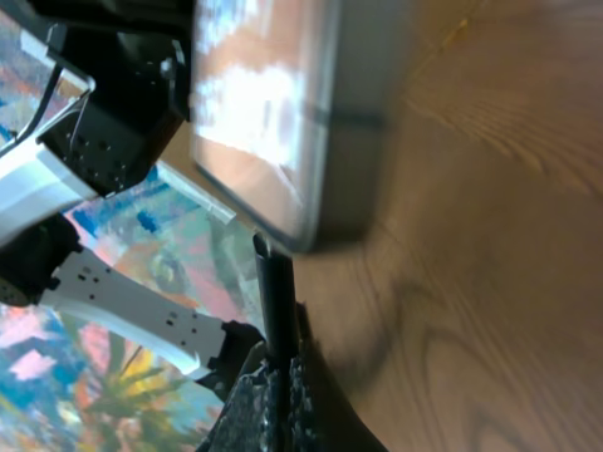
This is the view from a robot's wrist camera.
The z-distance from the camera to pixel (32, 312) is 43.8 in.
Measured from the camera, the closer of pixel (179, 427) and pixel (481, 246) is pixel (481, 246).
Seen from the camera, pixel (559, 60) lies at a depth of 23.1 in.
